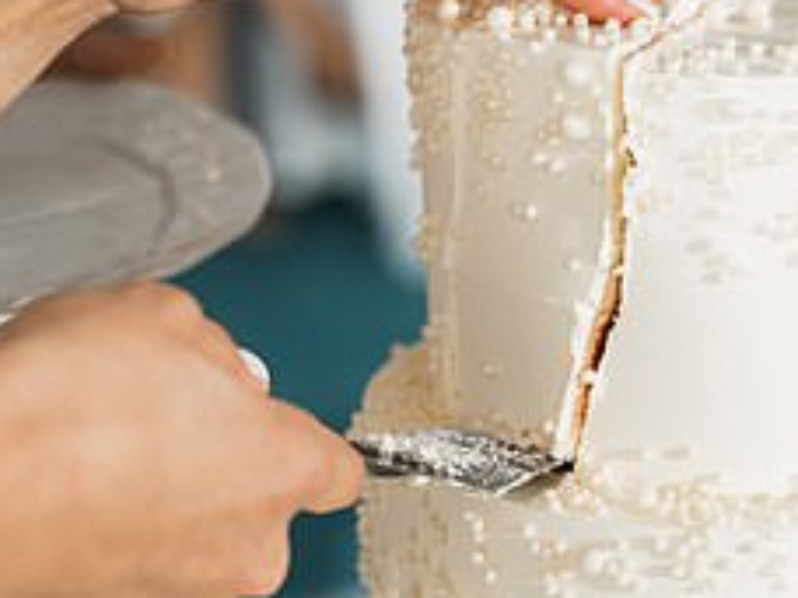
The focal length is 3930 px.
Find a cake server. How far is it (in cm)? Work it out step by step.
Pixel: (456, 459)
Opposite edges: (351, 445), (565, 470)
Size in pixels = √((565 - 351)² + (470 - 445)²) = 215 px
Real size ≈ 7.3 cm
Distance from the camera = focal length × real size / size in pixels = 3930 × 7.3 / 215 = 133.4 cm
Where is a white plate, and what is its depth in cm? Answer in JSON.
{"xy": [50, 211], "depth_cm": 146.3}
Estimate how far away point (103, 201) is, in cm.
146.4
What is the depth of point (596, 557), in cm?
132.3
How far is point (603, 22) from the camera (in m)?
1.347
